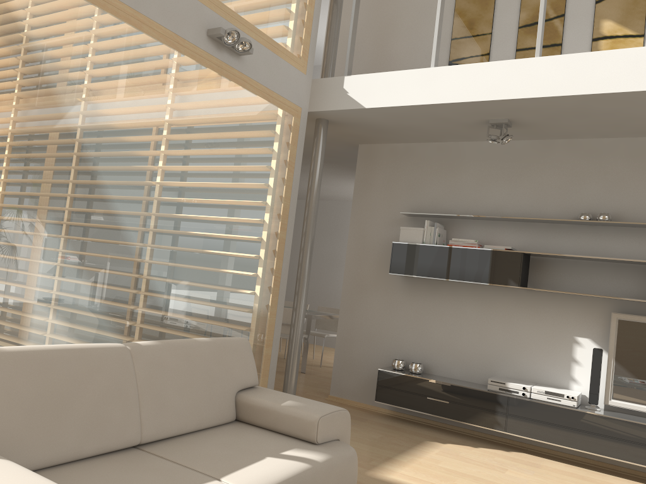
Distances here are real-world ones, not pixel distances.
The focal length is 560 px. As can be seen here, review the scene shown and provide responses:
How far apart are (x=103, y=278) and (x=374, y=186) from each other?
322cm

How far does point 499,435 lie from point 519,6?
394cm

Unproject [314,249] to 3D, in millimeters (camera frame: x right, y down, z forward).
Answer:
(-161, 137, 10600)

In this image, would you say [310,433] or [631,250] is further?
[631,250]

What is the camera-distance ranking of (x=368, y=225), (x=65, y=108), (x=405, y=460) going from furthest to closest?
1. (x=368, y=225)
2. (x=405, y=460)
3. (x=65, y=108)

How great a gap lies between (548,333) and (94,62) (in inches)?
159

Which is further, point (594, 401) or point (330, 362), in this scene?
point (330, 362)

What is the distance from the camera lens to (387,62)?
5.91m

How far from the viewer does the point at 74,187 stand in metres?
3.09

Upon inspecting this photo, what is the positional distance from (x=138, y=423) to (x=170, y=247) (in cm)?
154

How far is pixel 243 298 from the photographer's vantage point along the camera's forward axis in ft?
14.5

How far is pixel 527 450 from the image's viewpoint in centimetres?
473

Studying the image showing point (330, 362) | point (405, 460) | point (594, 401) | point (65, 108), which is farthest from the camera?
point (330, 362)

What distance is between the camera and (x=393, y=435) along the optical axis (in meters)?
4.70

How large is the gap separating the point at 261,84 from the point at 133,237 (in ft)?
5.56

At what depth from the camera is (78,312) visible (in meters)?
3.17

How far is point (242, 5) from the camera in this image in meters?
4.17

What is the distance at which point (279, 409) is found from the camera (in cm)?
284

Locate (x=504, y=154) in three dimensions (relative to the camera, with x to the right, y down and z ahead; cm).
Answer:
(168, -81, 517)

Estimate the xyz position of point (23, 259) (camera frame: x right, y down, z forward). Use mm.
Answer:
(-1540, 89, 2872)

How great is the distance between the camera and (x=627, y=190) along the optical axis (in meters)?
4.62

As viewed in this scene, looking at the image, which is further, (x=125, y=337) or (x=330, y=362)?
(x=330, y=362)

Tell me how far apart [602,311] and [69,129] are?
13.7 feet
